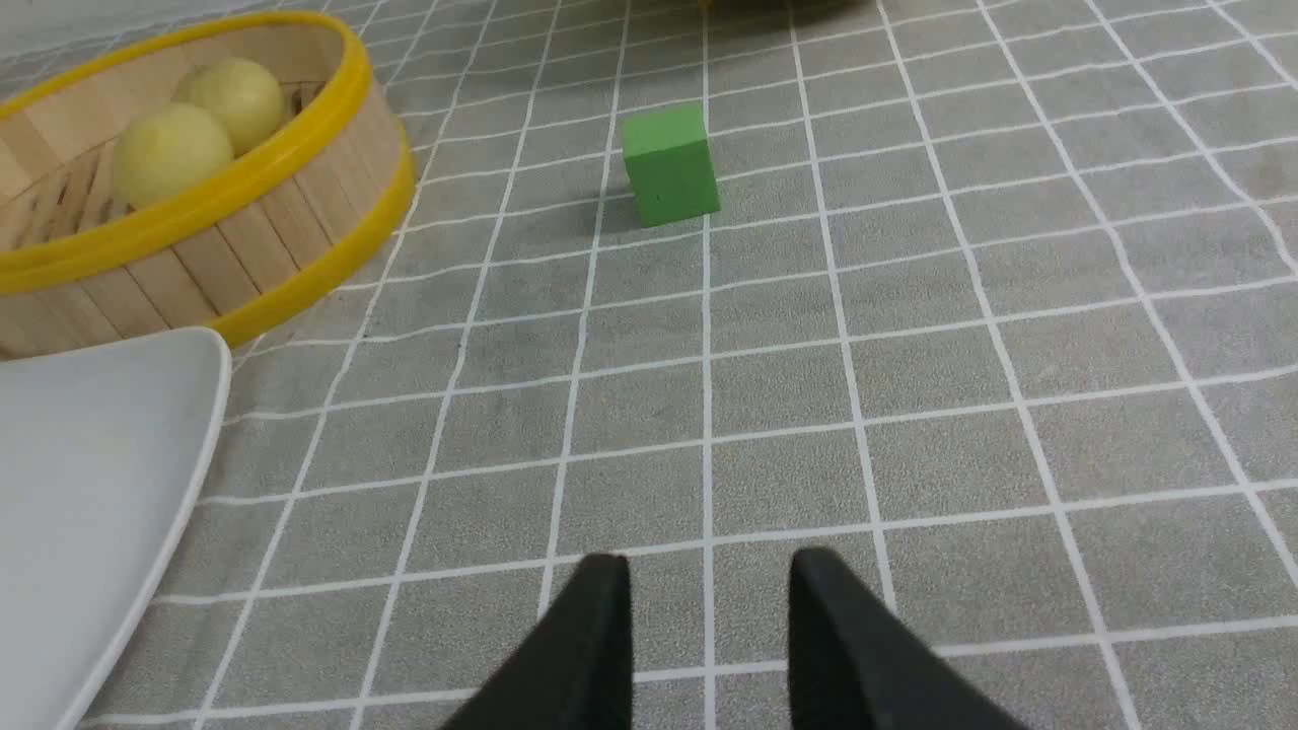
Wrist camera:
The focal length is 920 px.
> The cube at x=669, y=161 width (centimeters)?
3.6 centimeters wide.
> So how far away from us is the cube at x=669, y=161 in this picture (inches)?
14.9 inches or so.
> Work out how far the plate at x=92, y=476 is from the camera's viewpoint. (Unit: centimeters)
Maybe 34.0 centimeters.
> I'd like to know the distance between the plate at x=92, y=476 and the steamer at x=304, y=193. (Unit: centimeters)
I'd say 13.8 centimeters.
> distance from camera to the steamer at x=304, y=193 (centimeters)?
I'd say 39.0 centimeters.
